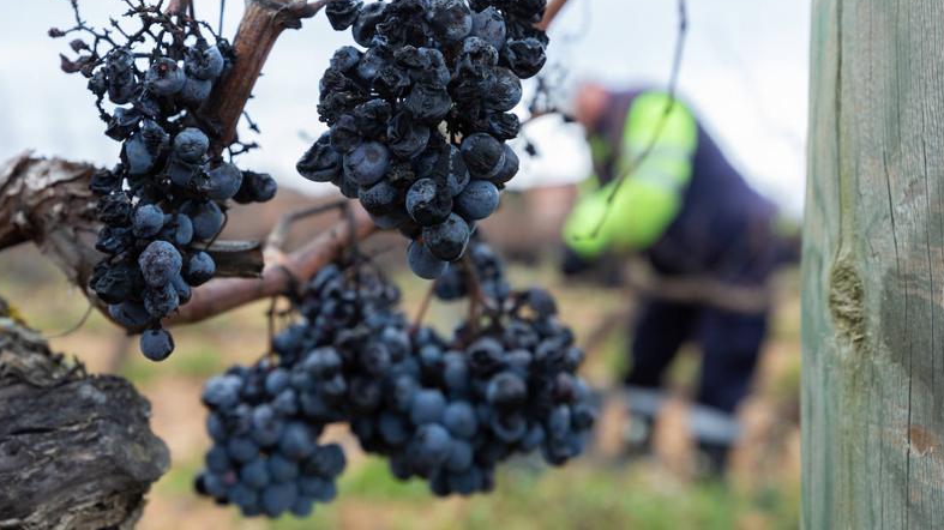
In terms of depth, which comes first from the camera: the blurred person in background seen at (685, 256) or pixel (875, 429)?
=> pixel (875, 429)
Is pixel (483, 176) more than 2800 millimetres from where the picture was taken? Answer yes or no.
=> No
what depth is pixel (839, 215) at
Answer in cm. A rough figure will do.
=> 134
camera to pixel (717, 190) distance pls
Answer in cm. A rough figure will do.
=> 472
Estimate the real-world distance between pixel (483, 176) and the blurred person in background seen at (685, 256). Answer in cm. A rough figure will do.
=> 371
